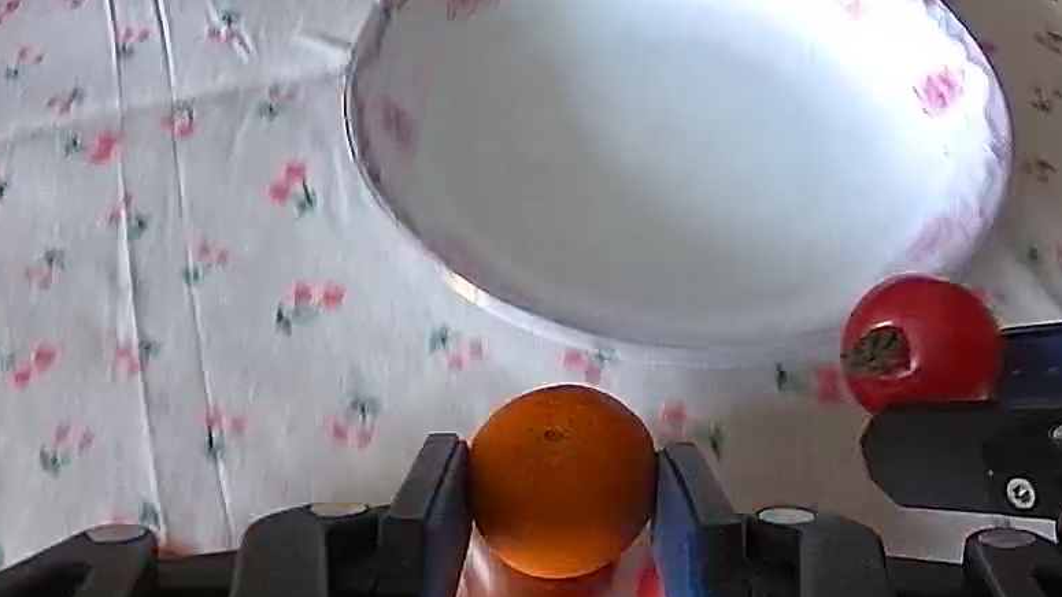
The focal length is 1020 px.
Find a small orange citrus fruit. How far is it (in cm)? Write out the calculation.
Pixel: (558, 477)
Edge pixels: (560, 385), (560, 578)
Apparent size = 578 − 385 = 193 px
True size ≈ 2.9 cm
Depth = focal length × true size ÷ apparent size = 1020 × 2.9 ÷ 193 = 15.3 cm
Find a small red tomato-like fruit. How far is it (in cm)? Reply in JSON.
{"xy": [916, 336], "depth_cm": 16.7}
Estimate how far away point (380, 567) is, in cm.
10.5
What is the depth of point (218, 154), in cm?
29.0
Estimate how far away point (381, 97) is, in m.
0.274
